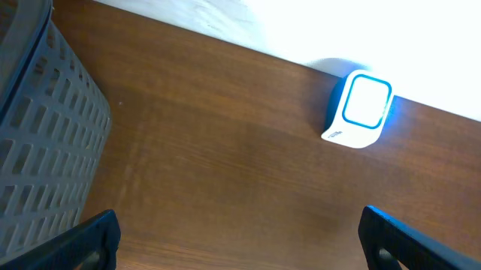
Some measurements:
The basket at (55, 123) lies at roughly 9.9 inches from the camera.
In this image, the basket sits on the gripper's left.
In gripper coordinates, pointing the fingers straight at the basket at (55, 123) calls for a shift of 7.6 inches to the left and 1.1 inches down.
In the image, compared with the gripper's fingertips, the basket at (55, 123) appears higher.
